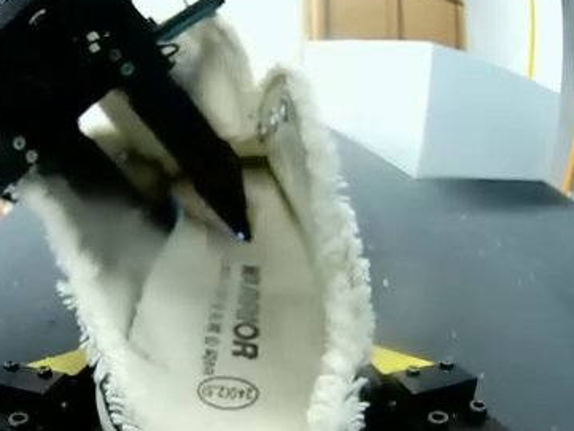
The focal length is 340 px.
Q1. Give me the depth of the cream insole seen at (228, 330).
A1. 10.0 cm

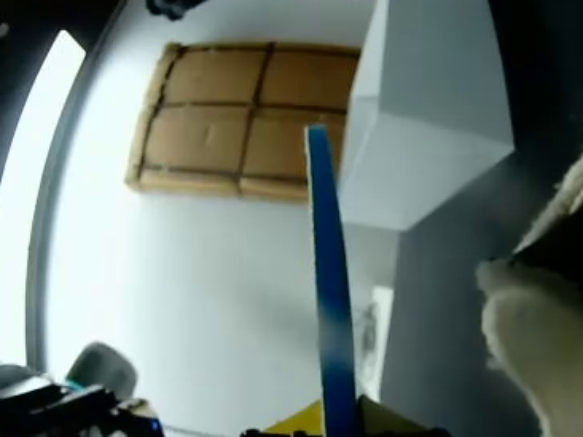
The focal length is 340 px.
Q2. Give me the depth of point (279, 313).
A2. 144.3 cm

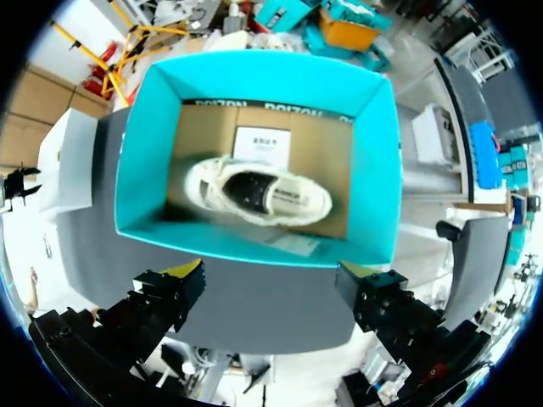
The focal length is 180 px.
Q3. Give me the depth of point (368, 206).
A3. 27.3 cm

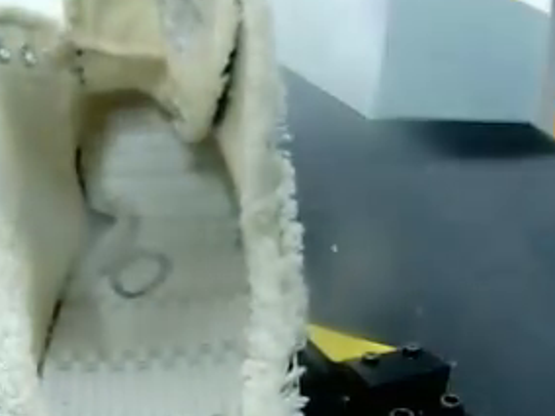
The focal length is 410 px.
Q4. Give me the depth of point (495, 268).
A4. 18.9 cm

